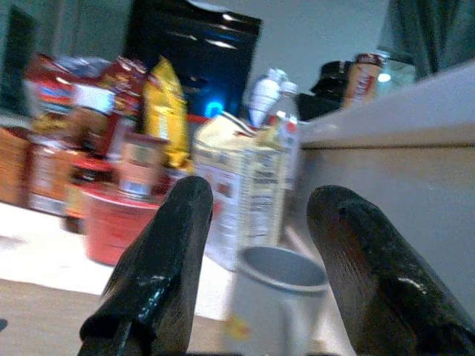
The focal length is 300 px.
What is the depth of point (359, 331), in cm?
7.0
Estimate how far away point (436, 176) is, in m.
0.21
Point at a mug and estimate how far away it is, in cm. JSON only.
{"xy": [276, 297], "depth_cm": 21.3}
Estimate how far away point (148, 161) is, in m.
0.38
